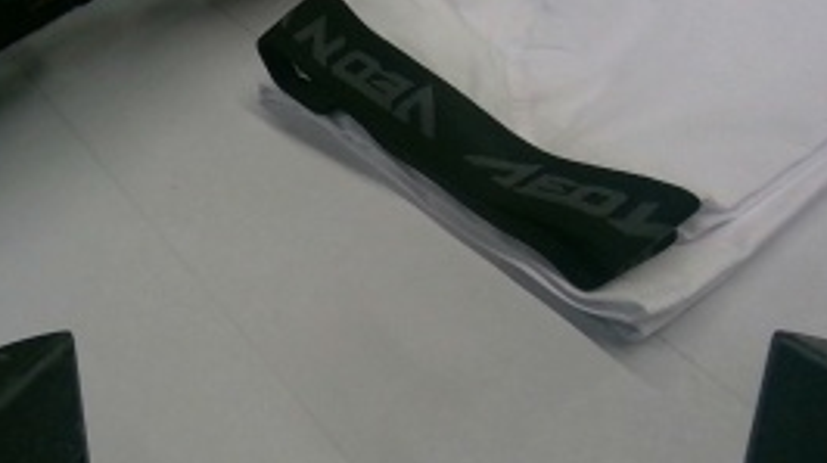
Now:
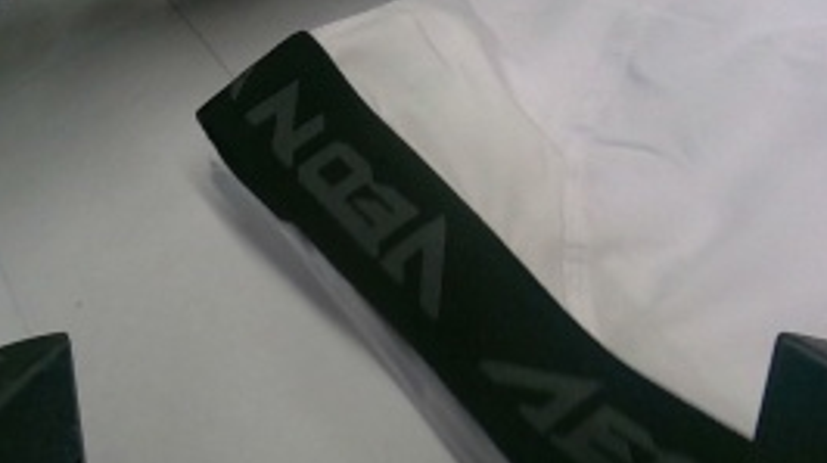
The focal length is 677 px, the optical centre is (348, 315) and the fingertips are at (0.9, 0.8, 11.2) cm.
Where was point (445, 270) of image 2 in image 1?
[436, 111]
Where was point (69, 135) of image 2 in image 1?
[147, 89]
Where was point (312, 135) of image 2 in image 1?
[338, 47]
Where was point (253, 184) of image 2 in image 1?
[300, 82]
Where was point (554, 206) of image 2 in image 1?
[502, 81]
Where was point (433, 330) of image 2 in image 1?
[432, 145]
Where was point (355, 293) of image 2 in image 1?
[376, 145]
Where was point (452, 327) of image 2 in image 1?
[443, 140]
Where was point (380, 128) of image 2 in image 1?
[382, 42]
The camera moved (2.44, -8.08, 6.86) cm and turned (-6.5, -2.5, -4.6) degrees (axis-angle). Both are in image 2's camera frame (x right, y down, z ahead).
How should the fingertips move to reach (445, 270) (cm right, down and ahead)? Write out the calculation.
Same point in image 1: (436, 111)
Lens distortion: small
Corrected for the turn = (436, 111) rotated by (6.5, 2.5, 4.6) degrees = (491, 32)
Disparity in y = 32 - 270 = -238 px
Pixels from centre = 32 - 315 = -283 px
Depth = (focal length * move down - pixels from centre * move ahead) / disparity = (677 * (-8.08) - (-283) * 6.86) / (-238) = (-5470.16 - (-1941.38)) / (-238) = -3528.78 / (-238) = 14.8 cm
Right of the camera = (x - centre x) * depth / focal length = (445 - 348) * 14.8 / 677 = 2.1 cm
Down from the camera = (y - centre y) * depth / focal length = (270 - 315) * 14.8 / 677 = -1.0 cm
Offset = (right, down, depth) - fingertips = (2.1, -1.0, 14.8) - (0.9, 0.8, 11.2) = (1.2, -1.8, 3.6) cm
Between the fingers? no
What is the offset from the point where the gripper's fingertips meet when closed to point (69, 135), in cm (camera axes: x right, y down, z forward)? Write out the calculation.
Same point in image 1: (147, 89)
Lens distortion: small
Corrected for the turn = (147, 89) rotated by (6.5, 2.5, 4.6) degrees = (193, -12)
Disparity in y = -12 - 135 = -147 px
Pixels from centre = -12 - 315 = -327 px
Depth = (focal length * move down - pixels from centre * move ahead) / disparity = (677 * (-8.08) - (-327) * 6.86) / (-147) = (-5470.16 - (-2243.22)) / (-147) = -3226.94 / (-147) = 22.0 cm
Right of the camera = (x - centre x) * depth / focal length = (69 - 348) * 22.0 / 677 = -9.1 cm
Down from the camera = (y - centre y) * depth / focal length = (135 - 315) * 22.0 / 677 = -5.8 cm
Offset = (right, down, depth) - fingertips = (-9.1, -5.8, 22.0) - (0.9, 0.8, 11.2) = (-10.0, -6.6, 10.8) cm
Between the fingers? no
